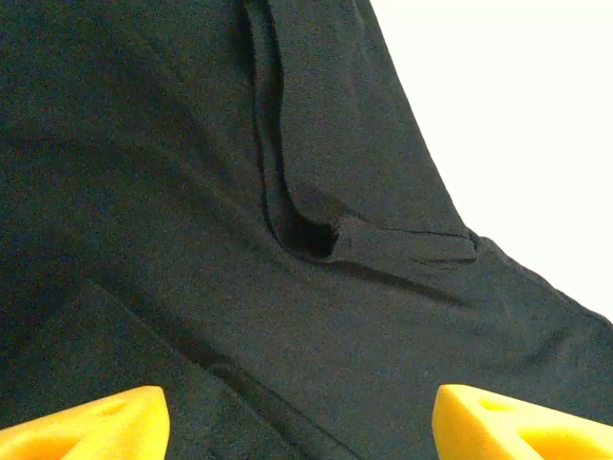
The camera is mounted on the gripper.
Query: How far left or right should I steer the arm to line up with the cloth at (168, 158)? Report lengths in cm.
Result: Left: 4.6 cm.
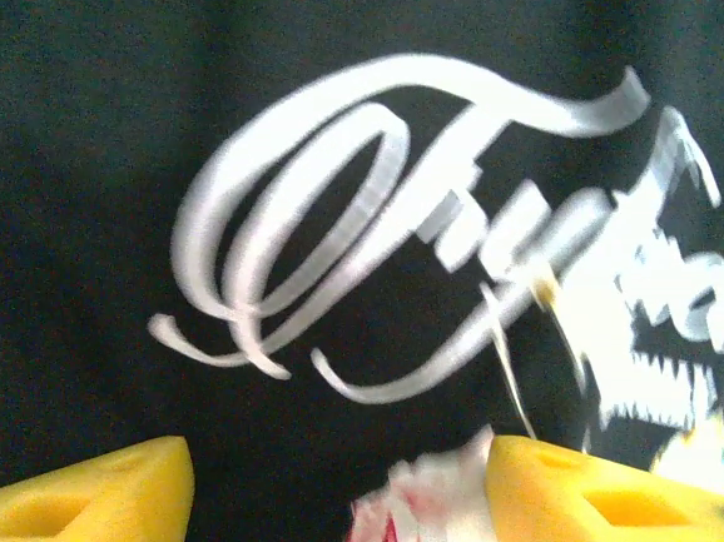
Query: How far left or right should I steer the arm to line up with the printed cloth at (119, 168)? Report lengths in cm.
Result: Left: 3.7 cm.
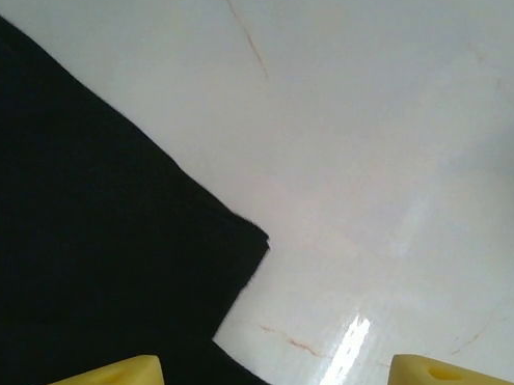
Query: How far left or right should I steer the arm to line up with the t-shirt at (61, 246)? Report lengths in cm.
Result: Left: 8.5 cm.
